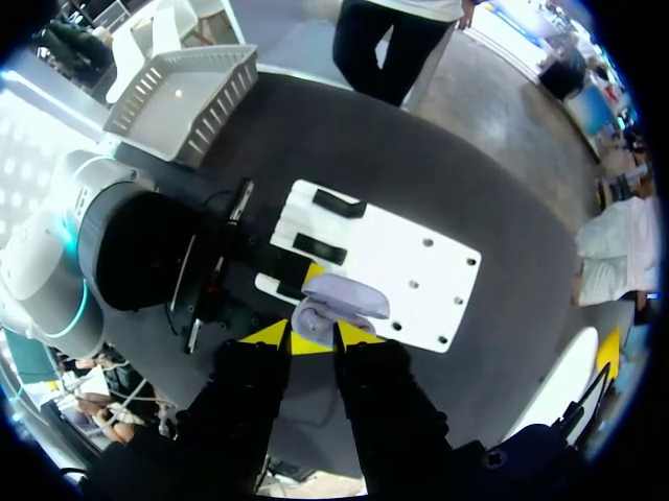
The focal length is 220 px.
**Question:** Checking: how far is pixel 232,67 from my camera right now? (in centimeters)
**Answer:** 23

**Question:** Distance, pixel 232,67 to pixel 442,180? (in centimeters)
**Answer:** 36

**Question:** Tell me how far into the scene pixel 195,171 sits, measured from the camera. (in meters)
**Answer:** 0.30

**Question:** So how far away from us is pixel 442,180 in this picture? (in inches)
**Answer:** 11

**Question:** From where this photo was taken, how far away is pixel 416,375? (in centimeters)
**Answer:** 26

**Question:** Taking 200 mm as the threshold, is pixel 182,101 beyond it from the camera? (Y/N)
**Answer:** Y

